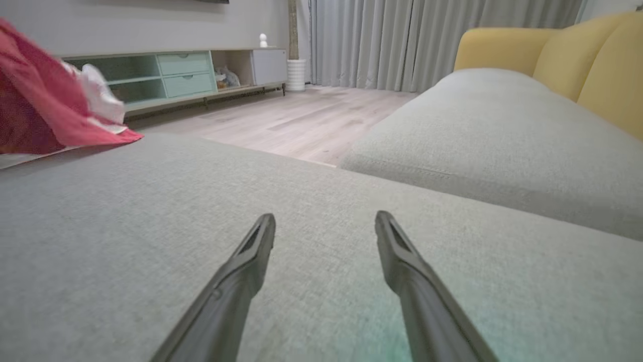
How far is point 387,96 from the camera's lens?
287.5 centimetres

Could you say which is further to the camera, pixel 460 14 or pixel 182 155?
pixel 460 14

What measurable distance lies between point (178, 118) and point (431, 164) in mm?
2233

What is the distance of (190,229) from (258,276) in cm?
10.2

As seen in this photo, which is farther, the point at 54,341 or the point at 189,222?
the point at 189,222

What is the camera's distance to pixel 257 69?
96.45 inches

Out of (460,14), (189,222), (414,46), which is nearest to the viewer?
(189,222)

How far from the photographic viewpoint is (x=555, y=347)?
9.6 centimetres

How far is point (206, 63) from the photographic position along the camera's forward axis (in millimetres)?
1991

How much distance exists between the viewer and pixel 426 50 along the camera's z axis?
115.69 inches

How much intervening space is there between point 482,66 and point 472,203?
255.0 centimetres

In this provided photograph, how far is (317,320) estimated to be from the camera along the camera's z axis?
0.353 feet

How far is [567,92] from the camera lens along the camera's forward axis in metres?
1.068

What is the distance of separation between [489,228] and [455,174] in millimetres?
211

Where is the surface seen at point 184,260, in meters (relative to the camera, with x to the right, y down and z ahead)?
(-0.078, 0.034, 0.140)

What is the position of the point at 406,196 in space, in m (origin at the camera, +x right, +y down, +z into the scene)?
(0.073, -0.004, 0.214)

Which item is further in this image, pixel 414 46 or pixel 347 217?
pixel 414 46

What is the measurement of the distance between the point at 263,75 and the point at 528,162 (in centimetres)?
267.5

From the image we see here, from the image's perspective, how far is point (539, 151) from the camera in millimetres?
361

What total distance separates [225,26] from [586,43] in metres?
2.736

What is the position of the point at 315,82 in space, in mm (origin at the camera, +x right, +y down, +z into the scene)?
(-103, -1816, 3783)

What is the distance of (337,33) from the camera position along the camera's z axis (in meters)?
3.337

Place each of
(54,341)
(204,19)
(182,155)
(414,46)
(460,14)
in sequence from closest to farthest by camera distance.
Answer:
(54,341) < (182,155) < (204,19) < (460,14) < (414,46)
